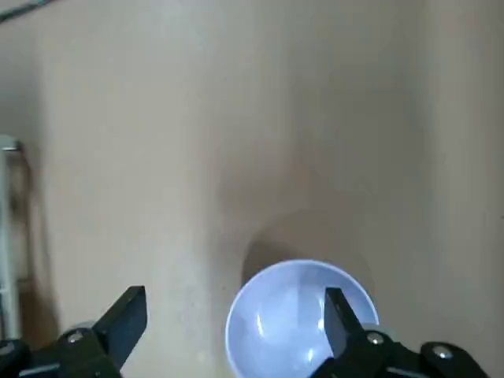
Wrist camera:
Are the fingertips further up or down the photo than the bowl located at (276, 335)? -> The fingertips are further up in the photo.
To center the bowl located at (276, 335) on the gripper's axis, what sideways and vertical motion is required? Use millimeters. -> You'd move 28 mm to the right and 107 mm down.
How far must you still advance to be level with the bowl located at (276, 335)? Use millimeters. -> I'd say 132 mm.
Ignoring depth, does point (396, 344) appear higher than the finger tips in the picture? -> No.
